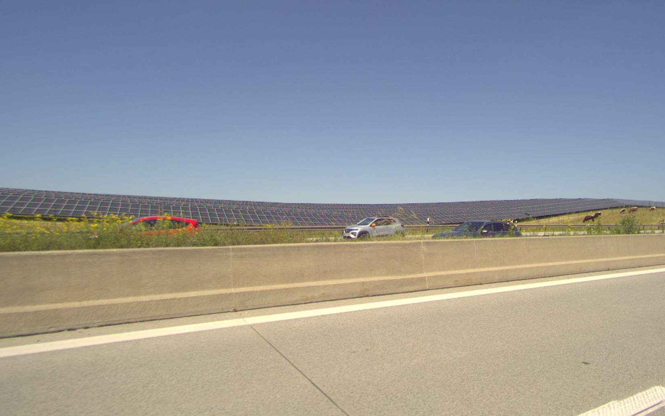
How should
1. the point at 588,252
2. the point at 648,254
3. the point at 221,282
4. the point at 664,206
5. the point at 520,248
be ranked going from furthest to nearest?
the point at 664,206 → the point at 648,254 → the point at 588,252 → the point at 520,248 → the point at 221,282

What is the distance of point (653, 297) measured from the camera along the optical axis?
6.78 m

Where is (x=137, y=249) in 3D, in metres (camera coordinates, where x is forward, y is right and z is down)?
(5.41, -2.57, 0.53)

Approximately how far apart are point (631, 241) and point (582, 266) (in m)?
2.83

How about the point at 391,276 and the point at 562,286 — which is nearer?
the point at 391,276

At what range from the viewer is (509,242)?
8.84 m

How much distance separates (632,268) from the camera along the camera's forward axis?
10049mm

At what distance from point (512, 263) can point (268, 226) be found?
17.9ft

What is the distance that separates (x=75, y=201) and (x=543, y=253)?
5107 centimetres

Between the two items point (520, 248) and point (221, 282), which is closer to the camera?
point (221, 282)

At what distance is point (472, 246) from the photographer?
27.1ft

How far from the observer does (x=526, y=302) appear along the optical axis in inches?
249

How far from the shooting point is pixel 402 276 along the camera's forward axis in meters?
7.27

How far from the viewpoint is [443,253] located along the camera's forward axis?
7.89m

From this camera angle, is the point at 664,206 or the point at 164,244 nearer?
the point at 164,244

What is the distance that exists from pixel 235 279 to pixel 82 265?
1887 mm

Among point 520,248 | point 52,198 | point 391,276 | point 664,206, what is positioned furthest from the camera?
point 664,206

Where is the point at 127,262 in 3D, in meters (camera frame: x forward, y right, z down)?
(5.32, -2.65, 0.68)

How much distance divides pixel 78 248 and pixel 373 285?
437cm

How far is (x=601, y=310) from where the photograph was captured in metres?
5.85

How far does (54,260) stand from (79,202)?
49.5 m

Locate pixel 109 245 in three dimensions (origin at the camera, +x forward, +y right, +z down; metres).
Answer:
(5.50, -2.98, 0.48)

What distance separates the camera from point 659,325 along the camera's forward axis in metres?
5.09
